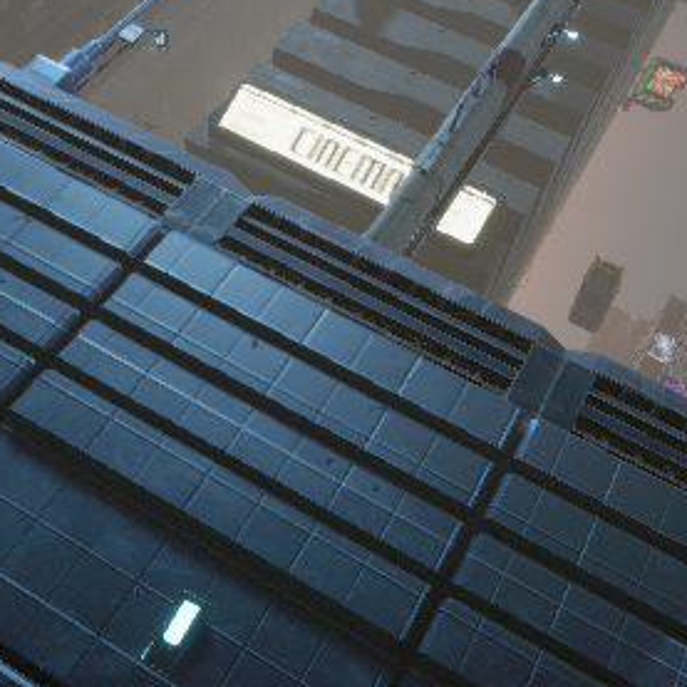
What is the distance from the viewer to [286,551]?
31.1 feet

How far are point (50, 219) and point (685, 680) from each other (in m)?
10.5

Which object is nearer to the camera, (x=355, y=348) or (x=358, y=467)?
(x=358, y=467)

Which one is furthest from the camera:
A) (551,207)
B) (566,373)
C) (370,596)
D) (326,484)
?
(551,207)

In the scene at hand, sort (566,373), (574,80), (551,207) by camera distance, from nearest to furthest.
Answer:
(566,373) < (574,80) < (551,207)

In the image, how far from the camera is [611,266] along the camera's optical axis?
37208 millimetres

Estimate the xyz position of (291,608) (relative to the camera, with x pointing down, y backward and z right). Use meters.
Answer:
(3.17, -9.34, -0.62)

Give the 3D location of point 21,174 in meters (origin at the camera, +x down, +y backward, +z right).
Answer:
(-2.55, -12.27, -4.94)

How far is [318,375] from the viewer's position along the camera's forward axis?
425 inches

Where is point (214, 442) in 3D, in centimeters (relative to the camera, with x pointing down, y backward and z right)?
(129, -1016, -166)

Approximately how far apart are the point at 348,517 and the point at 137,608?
2.71 metres

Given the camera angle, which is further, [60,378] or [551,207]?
[551,207]

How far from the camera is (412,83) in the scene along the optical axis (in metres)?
31.3

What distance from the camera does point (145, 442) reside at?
398 inches

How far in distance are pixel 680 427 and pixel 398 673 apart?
5479 mm

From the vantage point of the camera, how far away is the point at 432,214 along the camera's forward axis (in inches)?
692

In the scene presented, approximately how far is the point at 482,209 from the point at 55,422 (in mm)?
19756

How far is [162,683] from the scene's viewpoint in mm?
8810

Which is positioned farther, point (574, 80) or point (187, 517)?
point (574, 80)

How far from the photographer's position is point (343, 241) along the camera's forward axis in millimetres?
12853

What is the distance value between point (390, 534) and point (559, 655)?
243cm

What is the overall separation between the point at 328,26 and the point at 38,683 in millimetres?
30109

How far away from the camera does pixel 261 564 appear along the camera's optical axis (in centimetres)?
944
